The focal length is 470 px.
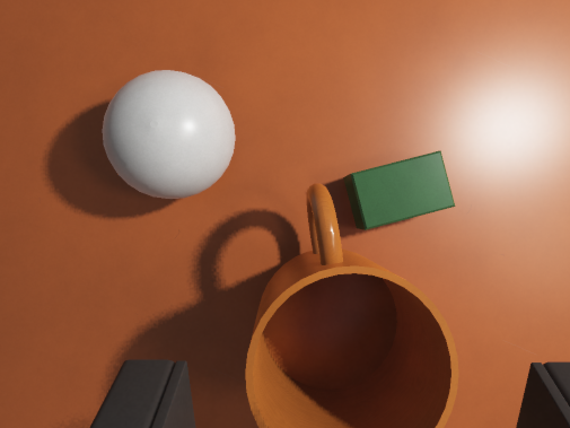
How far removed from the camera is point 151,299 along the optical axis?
285 mm

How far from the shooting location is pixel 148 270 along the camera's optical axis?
0.933 feet

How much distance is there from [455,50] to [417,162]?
8.6cm

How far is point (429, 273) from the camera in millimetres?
285

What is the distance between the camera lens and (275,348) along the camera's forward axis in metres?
0.281

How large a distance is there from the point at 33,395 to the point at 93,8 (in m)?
0.231

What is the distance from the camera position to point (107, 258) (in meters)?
0.284

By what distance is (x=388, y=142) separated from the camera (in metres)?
0.285

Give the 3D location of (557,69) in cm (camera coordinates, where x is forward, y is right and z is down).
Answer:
(28.5, 16.9, -9.0)

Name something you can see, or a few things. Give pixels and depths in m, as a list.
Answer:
- mug (348, 359): 0.281 m
- block (399, 191): 0.253 m
- ball (168, 134): 0.218 m

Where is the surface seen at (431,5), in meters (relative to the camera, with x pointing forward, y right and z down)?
(0.285, 0.090, -0.128)

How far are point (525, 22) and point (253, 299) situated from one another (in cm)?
23.9

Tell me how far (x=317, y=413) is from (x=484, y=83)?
0.215 m

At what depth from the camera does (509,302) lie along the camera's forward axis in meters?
0.286

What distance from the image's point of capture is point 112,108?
22.8 cm
